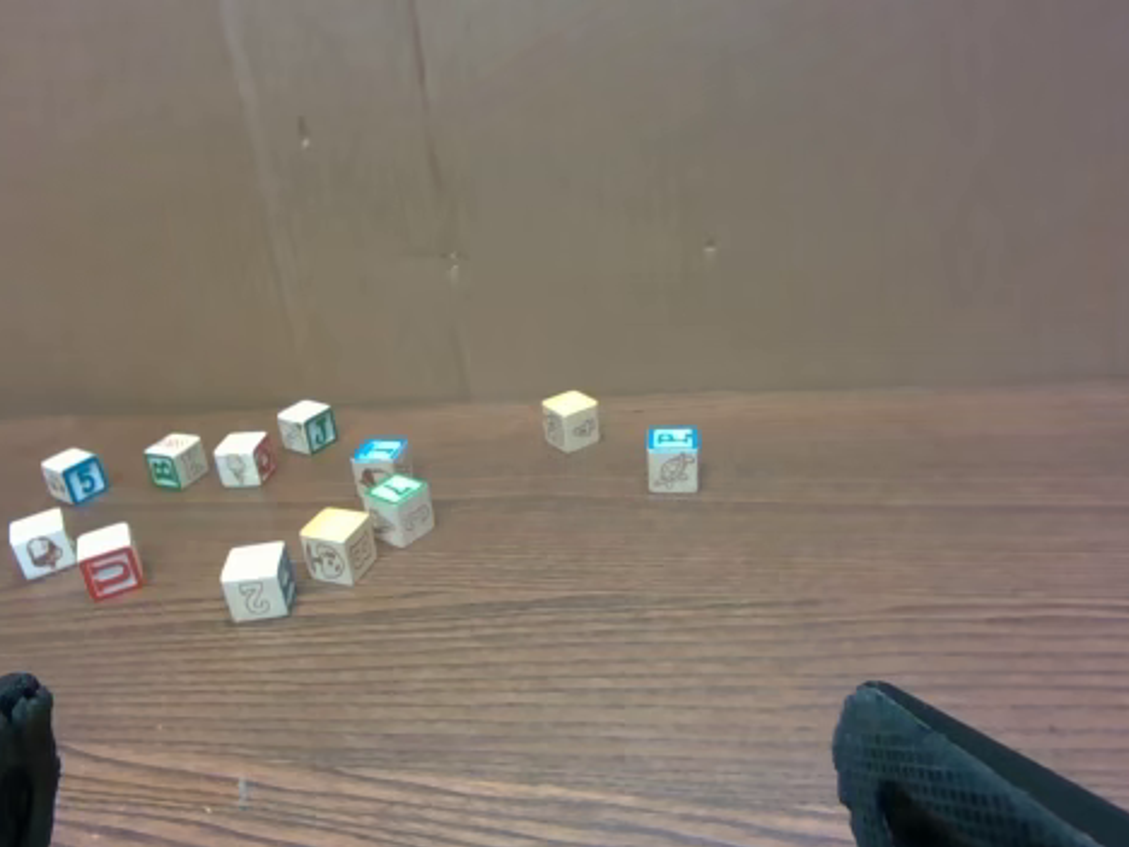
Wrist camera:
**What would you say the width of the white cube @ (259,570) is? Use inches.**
1.4 inches

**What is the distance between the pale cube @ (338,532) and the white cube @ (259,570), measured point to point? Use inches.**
1.9 inches

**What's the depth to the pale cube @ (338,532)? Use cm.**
43.9 centimetres

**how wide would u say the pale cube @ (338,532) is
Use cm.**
4.1 centimetres

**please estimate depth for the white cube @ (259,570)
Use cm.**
41.5 centimetres

